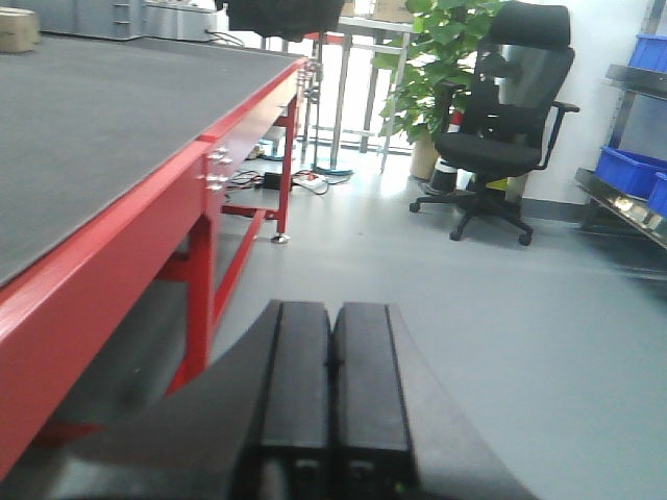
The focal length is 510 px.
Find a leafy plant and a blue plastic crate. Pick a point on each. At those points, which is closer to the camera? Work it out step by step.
Leafy plant: at (450, 26), depth ≈ 313.5 cm
Blue plastic crate: at (649, 56), depth ≈ 247.2 cm
Comparison: 247.2 < 313.5
Closer: blue plastic crate
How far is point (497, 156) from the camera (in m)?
2.539
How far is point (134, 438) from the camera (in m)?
0.070
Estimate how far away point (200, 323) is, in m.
0.900
